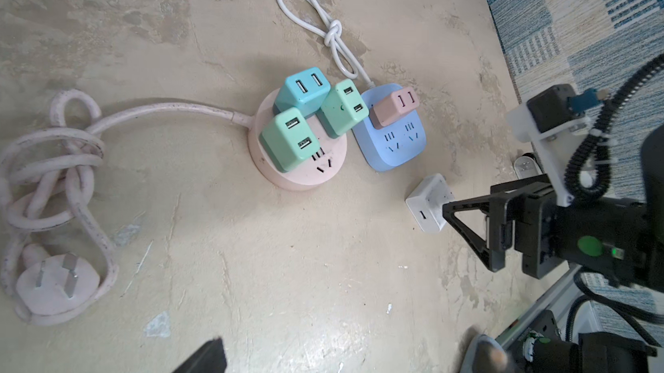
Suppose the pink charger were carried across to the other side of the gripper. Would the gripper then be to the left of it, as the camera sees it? no
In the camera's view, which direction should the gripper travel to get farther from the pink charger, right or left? left
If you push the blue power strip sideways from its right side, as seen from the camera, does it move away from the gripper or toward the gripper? toward the gripper
